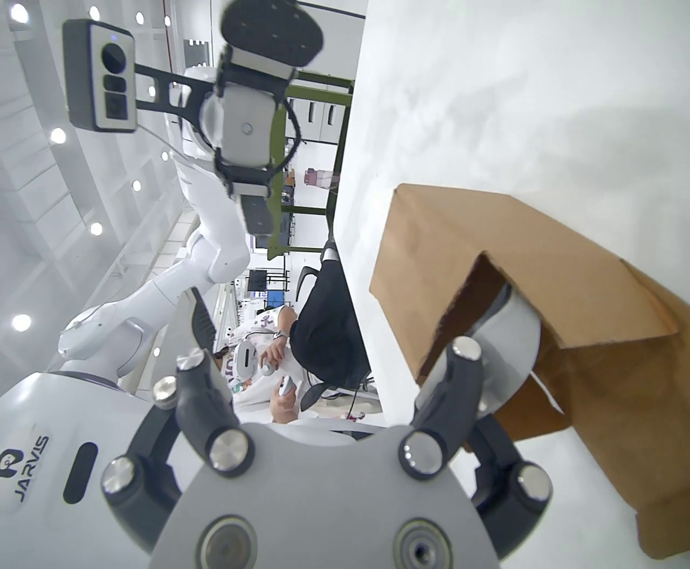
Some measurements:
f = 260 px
[request] Given the spot at pixel [114, 141] and the spot at pixel [207, 487], return the one closer to the camera. Reply in plain English.
[reply] the spot at pixel [207, 487]
[request] Compute the norm of the vector from the spot at pixel [76, 451] to the spot at pixel [392, 59]. Answer in cm. Reply in plain English.
[reply] 64.4 centimeters or so.
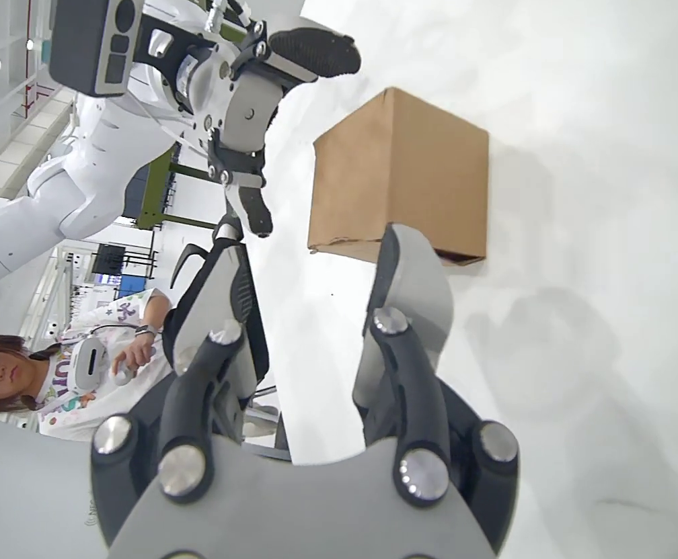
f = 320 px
[request] Given the spot at pixel [327, 107] and the spot at pixel [3, 177], return the one closer to the camera. Reply in plain English.
[reply] the spot at pixel [327, 107]
[request] Compute the norm of the vector from the spot at pixel [327, 107] to the spot at pixel [3, 177]. Answer in cm. Reply in plain English.
[reply] 687.0 centimeters or so.
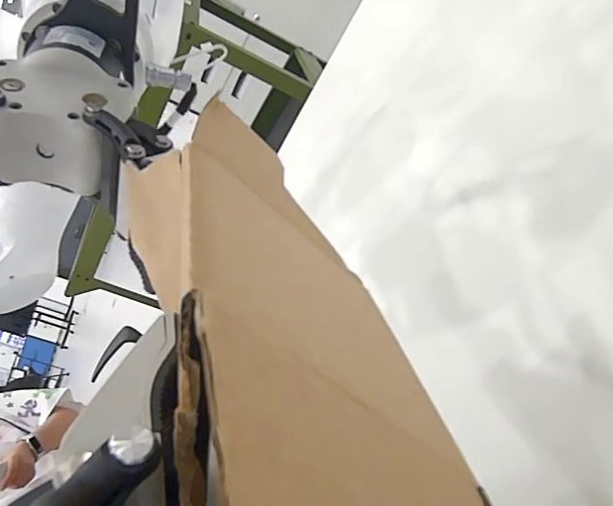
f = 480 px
[request] Given the spot at pixel [457, 104] and the spot at pixel [152, 486], return the one closer to the camera. Reply in plain English.
[reply] the spot at pixel [152, 486]
[request] Compute the norm of the vector from the spot at pixel [540, 90] to the spot at pixel [321, 30]. Answer in cm. Reply in plain English.
[reply] 134.8 centimeters or so.
